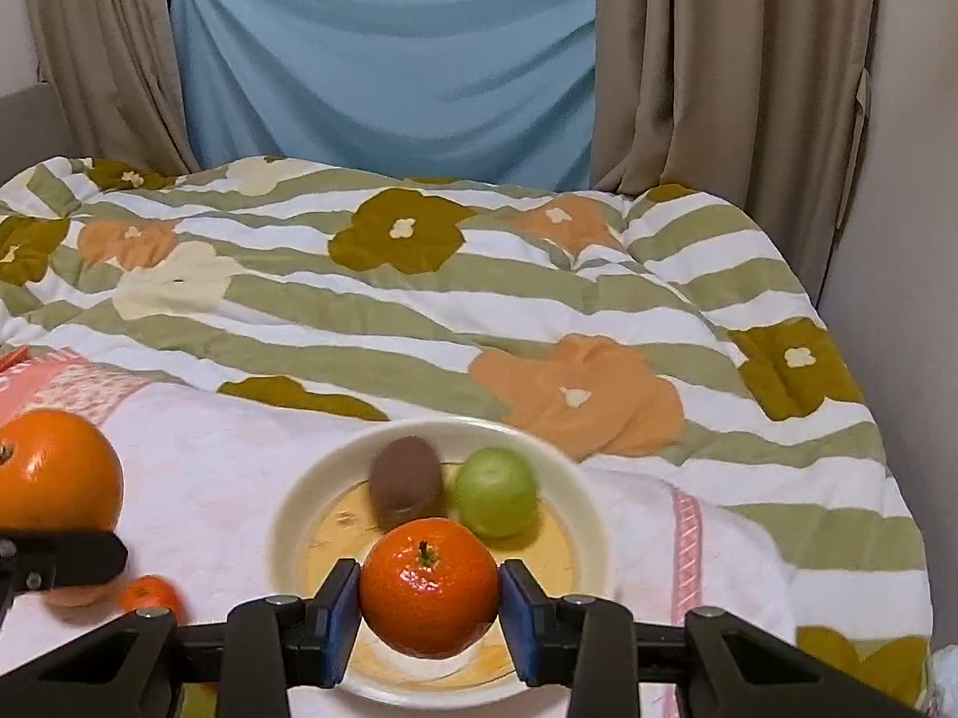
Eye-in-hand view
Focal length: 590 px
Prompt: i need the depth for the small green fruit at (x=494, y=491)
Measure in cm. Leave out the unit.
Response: 32.9

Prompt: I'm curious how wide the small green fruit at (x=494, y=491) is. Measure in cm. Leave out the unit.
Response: 4.9

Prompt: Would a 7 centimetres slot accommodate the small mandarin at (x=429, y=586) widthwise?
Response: yes

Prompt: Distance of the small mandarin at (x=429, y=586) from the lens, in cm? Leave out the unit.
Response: 12.4

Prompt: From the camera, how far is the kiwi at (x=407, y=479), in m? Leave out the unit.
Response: 0.346

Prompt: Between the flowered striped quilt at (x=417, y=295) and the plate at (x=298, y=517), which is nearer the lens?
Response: plate

